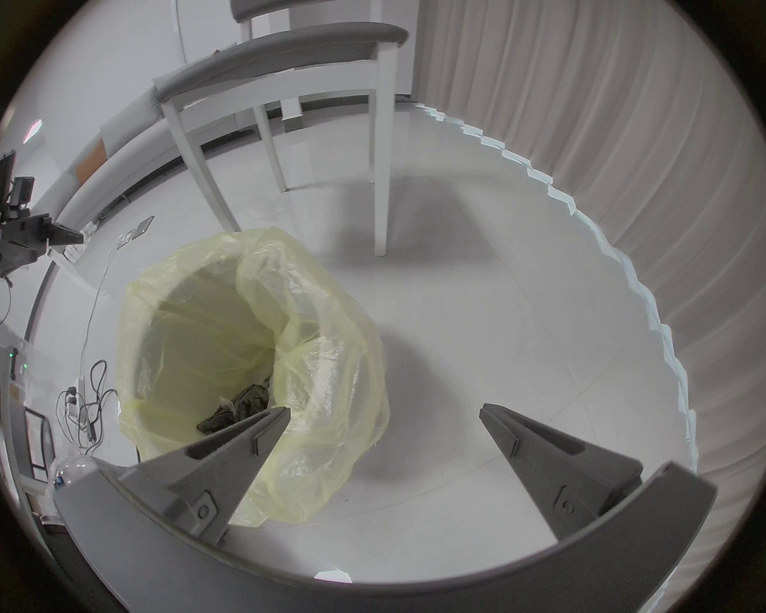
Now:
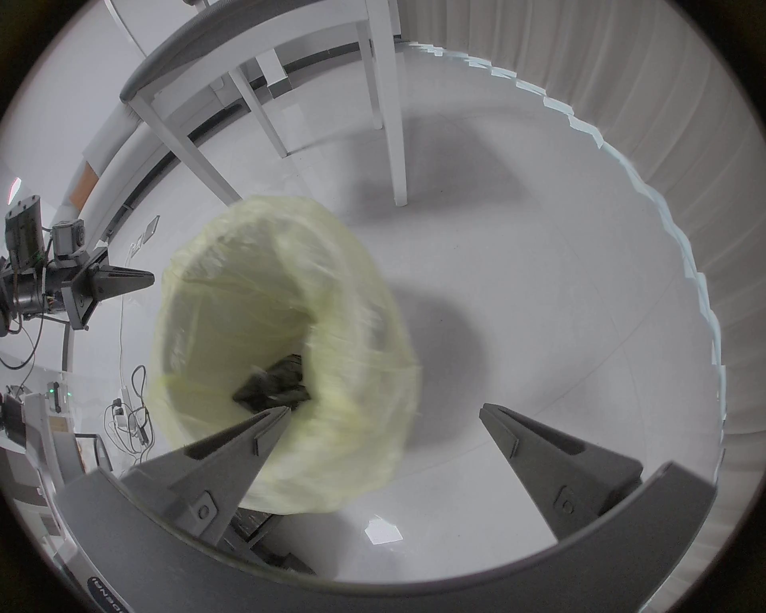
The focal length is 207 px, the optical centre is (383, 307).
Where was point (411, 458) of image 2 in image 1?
[365, 497]
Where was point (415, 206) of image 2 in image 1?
[392, 258]
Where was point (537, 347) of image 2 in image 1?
[494, 396]
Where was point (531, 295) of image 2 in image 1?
[491, 348]
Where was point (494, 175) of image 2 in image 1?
[467, 237]
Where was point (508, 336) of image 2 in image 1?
[467, 384]
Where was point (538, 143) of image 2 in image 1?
[512, 210]
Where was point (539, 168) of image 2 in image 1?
[510, 233]
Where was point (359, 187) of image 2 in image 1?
[345, 233]
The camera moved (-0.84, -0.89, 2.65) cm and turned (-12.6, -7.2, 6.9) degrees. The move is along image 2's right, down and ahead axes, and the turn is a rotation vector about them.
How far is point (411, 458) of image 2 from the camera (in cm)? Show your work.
Match in image 1: (365, 497)
Lens distortion: too large to triangulate
Depth ≈ 30.0 cm
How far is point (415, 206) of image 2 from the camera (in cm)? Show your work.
Match in image 1: (392, 258)
Lens distortion: small
Without the rotation = (392, 258) rotated by (12.6, 7.2, -6.9) degrees = (411, 203)
Parallax in x = 411 - 415 = -4 px, too small to triangulate
Depth ≈ 43.3 cm
